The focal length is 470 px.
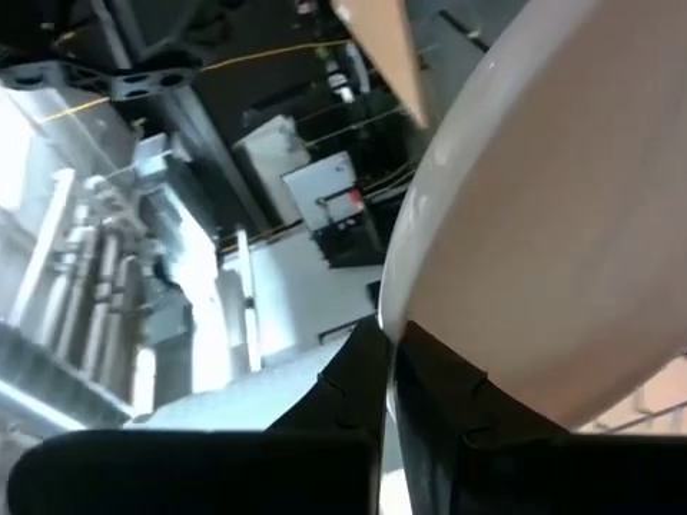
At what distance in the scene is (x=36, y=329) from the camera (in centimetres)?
255.9

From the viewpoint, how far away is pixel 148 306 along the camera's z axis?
11.989 ft

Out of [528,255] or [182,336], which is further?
[182,336]

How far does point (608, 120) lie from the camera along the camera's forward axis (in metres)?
0.12

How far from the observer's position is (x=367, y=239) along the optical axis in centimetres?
432.9

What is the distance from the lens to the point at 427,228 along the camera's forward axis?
0.08 meters

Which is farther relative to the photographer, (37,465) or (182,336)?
(182,336)

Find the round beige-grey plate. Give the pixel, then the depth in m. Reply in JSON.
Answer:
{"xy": [598, 215], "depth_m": 0.140}

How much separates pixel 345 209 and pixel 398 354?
13.770 feet

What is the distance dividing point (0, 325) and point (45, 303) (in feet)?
3.12

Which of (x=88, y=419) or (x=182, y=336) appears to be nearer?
(x=88, y=419)

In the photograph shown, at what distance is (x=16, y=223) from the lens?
2.84 m

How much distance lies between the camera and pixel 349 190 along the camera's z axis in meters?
4.28

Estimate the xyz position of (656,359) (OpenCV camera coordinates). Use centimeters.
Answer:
(12.1, 4.0, 17.7)

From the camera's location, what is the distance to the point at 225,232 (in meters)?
5.02

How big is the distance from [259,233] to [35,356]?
3.18 meters

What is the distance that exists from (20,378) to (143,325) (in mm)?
1688

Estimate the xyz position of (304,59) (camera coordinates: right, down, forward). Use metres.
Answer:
(-0.316, -1.595, 3.736)
